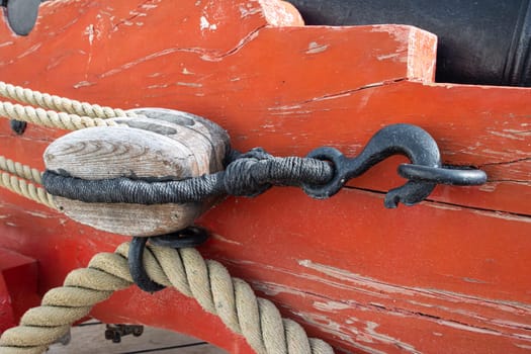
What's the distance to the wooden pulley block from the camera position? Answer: 1085 millimeters.
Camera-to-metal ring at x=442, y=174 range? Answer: 964 millimeters.
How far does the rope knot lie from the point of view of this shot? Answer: 1080 millimeters.
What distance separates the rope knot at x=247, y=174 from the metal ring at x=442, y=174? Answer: 257 millimeters.
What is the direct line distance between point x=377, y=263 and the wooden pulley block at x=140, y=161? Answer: 347 millimeters.
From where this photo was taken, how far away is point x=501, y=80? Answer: 1133 millimeters.
